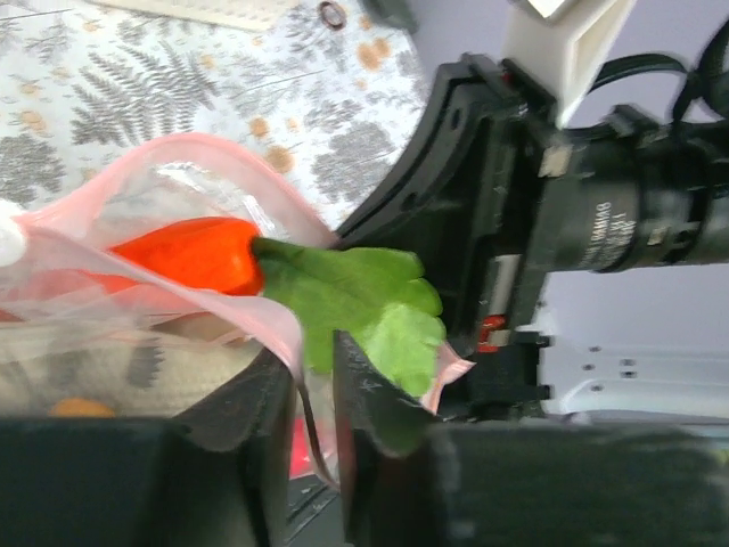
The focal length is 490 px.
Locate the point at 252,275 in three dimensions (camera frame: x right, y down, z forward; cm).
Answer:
(-4.6, 0.1, 19.6)

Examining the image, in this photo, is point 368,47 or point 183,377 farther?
point 368,47

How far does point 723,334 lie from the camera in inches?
26.10

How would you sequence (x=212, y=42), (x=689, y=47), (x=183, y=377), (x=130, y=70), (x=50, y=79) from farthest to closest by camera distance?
(x=689, y=47), (x=212, y=42), (x=130, y=70), (x=50, y=79), (x=183, y=377)

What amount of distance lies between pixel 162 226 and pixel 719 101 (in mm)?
218

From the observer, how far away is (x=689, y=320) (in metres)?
0.69

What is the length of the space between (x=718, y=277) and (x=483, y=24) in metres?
0.45

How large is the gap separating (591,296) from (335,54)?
503mm

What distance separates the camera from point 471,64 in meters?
0.18

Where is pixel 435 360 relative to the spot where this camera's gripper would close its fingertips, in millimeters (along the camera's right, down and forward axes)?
(43, 13, 44)

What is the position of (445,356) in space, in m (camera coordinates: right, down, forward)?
(0.033, 0.034, 0.203)

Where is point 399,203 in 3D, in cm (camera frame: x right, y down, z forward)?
(1.3, -2.6, 18.7)

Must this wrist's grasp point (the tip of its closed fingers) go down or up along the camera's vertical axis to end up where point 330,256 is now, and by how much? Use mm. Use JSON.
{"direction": "up", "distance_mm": 27}

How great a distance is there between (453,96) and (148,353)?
14.5cm

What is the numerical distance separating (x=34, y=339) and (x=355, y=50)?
57.6 cm

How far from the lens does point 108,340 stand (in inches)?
7.04

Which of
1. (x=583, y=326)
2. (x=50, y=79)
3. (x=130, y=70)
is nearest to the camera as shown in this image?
(x=50, y=79)

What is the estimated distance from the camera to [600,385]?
1.428ft

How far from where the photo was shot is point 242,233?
0.654 feet

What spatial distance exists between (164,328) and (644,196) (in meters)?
0.18

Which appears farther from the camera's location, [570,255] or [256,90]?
[256,90]

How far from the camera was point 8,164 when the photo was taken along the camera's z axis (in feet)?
1.11

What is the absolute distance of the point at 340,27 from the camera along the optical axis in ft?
2.08

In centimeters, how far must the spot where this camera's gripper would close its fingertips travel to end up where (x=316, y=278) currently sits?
4.8

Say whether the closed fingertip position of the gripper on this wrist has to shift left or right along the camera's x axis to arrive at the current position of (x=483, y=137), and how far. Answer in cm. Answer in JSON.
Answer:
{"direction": "right", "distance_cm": 5.3}

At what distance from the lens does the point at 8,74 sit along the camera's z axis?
0.35 meters
